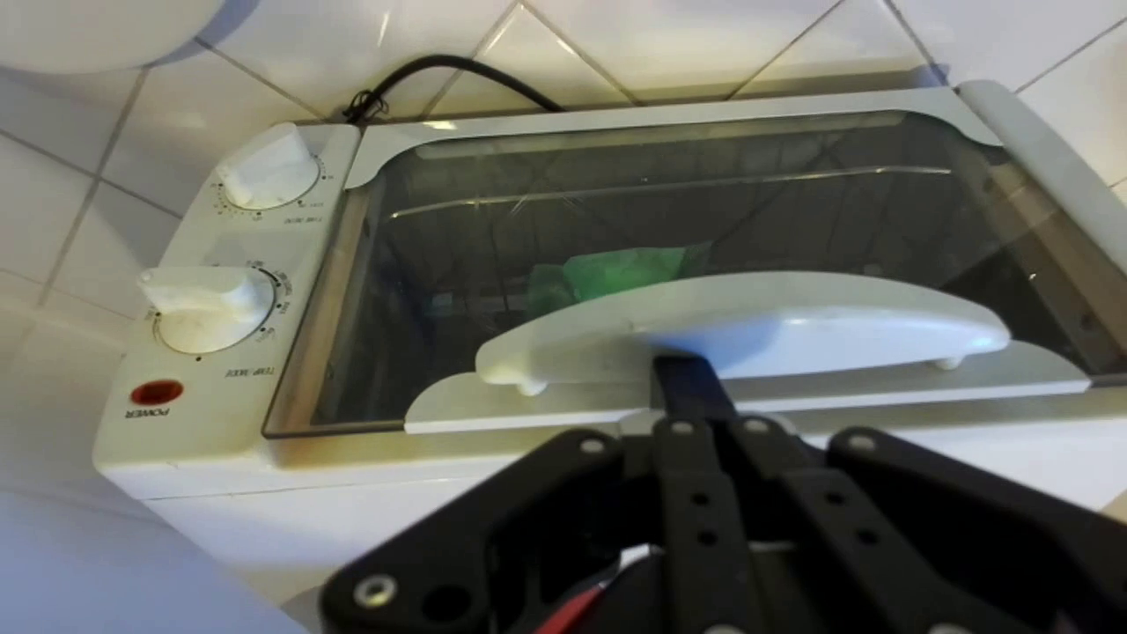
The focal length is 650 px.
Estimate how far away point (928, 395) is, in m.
0.18
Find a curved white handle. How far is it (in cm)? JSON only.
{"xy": [772, 324], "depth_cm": 15.5}
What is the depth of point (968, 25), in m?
0.31
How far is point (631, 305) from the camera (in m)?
0.16
